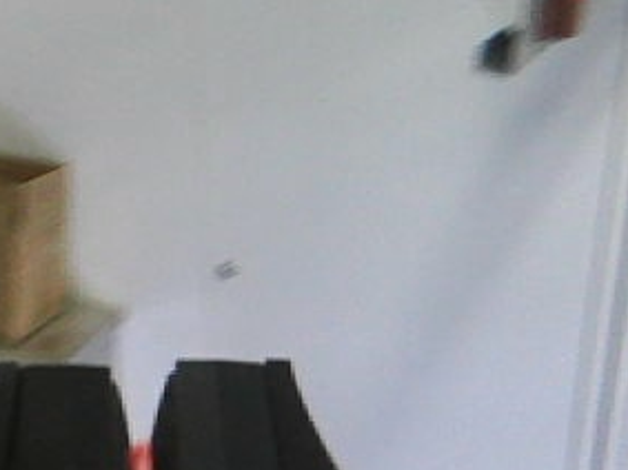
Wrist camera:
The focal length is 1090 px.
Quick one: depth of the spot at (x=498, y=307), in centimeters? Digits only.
113.2
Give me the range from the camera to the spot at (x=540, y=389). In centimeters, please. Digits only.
115.8
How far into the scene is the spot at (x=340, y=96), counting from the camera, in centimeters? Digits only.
108.8
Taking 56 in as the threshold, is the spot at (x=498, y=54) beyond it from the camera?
No.
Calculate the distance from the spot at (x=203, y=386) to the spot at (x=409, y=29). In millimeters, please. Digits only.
941
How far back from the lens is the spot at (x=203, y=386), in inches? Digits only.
4.4
